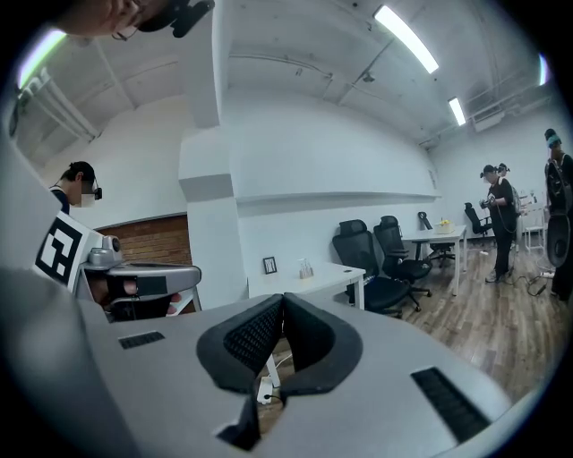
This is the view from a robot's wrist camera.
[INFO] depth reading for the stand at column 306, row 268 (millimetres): 987
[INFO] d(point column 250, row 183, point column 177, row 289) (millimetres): 1148
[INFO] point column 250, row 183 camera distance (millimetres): 1156
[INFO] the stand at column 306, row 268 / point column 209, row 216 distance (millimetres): 870
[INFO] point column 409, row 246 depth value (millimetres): 1512
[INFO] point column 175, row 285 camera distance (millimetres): 120
